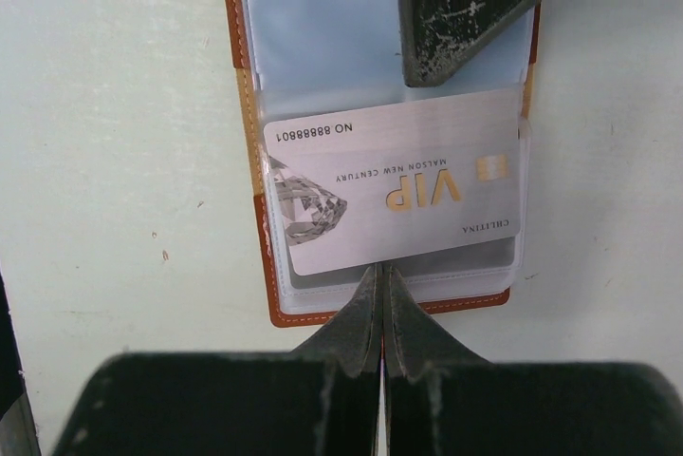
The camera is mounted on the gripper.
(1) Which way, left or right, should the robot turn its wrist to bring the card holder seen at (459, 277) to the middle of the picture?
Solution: right
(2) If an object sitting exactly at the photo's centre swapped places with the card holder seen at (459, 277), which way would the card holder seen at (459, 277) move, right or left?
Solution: left
